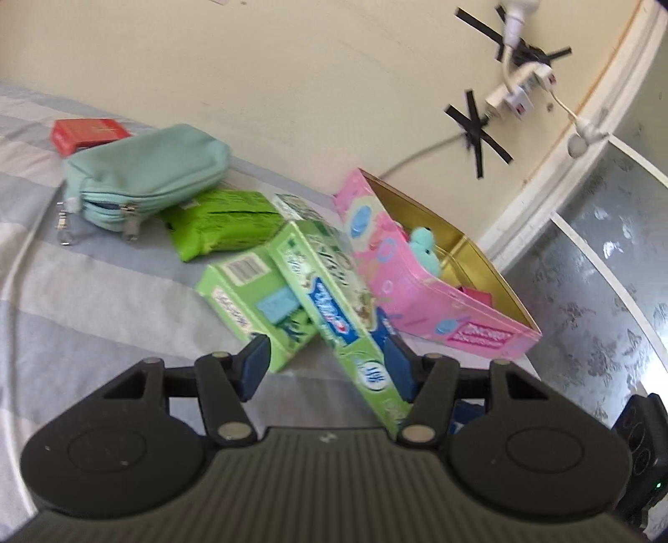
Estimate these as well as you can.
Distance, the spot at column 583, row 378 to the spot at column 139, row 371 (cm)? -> 75.1 centimetres
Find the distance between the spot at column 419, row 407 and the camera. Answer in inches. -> 2.8 inches
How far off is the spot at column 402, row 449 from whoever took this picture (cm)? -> 5.5 centimetres
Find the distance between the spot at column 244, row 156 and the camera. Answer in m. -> 0.459 metres
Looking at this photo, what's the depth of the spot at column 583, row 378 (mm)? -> 467 millimetres
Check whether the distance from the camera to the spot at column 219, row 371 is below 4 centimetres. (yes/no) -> no
